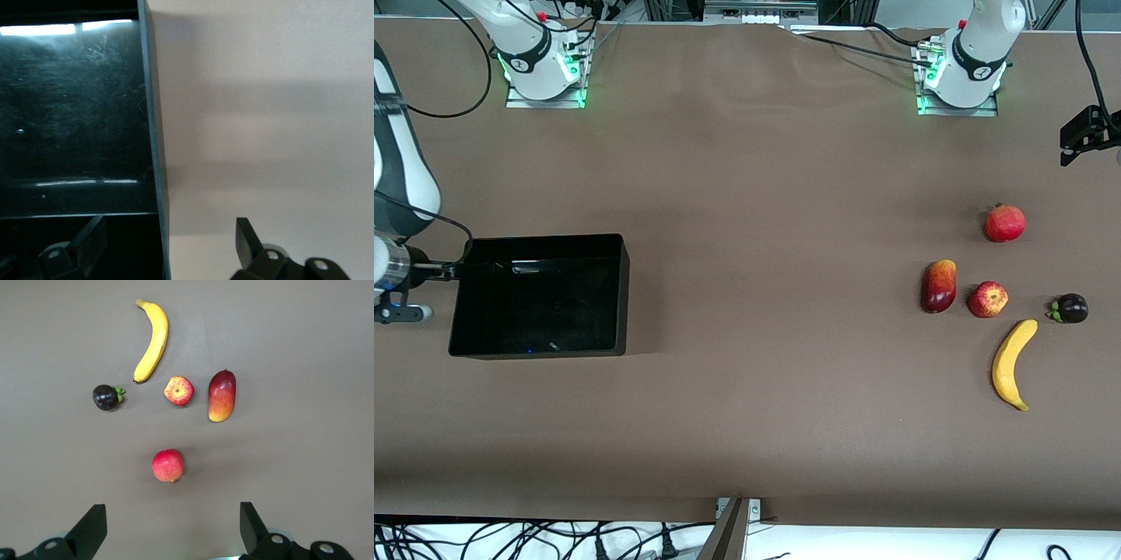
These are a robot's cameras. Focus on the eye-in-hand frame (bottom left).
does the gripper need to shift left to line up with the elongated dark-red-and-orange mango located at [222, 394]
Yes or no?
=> no
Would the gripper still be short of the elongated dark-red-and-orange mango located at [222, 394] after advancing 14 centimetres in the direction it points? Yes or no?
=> yes
